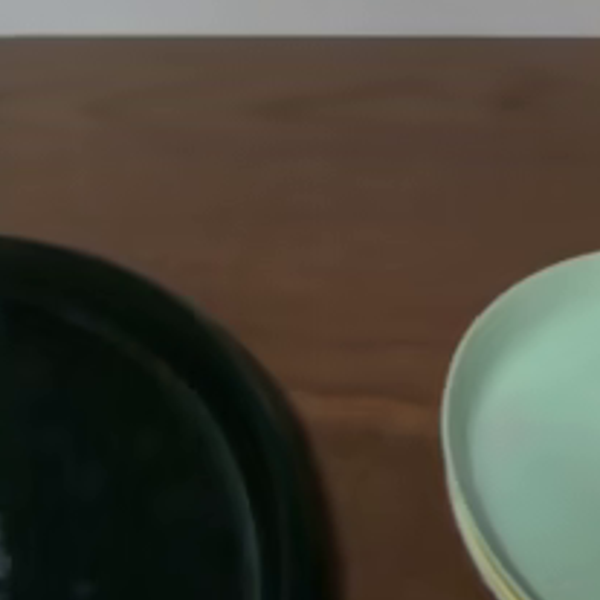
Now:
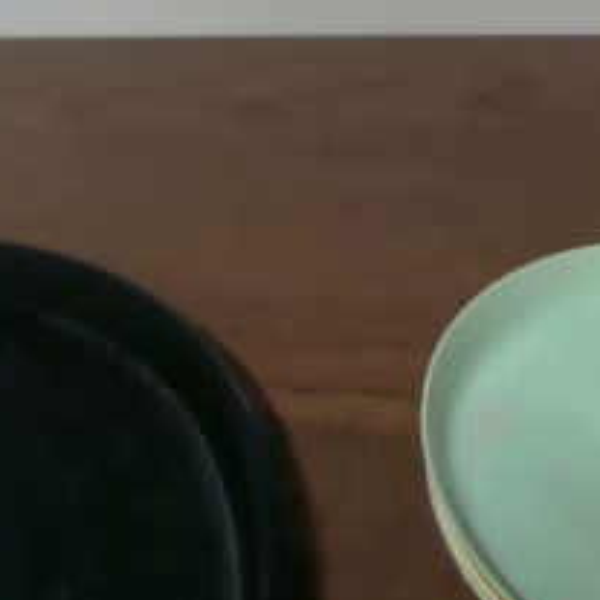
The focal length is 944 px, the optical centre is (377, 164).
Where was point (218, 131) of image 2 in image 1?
[238, 131]
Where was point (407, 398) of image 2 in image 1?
[426, 402]
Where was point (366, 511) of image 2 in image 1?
[385, 513]
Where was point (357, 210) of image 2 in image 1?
[377, 211]
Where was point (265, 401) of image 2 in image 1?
[284, 401]
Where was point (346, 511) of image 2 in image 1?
[365, 512]
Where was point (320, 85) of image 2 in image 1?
[339, 86]
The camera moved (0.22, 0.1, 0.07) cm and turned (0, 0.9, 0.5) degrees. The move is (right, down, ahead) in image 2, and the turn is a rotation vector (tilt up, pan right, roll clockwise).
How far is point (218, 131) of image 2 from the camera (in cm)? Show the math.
In image 1: (238, 131)
Lens distortion: small
With the camera's turn undone = (238, 131) rotated by (0, -0.9, -0.5) degrees = (223, 132)
Parallax in x = 223 − 218 = 5 px, too small to triangulate
Depth ≈ 51.8 cm
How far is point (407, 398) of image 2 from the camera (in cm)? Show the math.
In image 1: (426, 402)
Lens distortion: small
With the camera's turn undone = (426, 402) rotated by (0, -0.9, -0.5) degrees = (413, 401)
Parallax in x = 413 − 407 = 6 px, too small to triangulate
Depth ≈ 33.9 cm
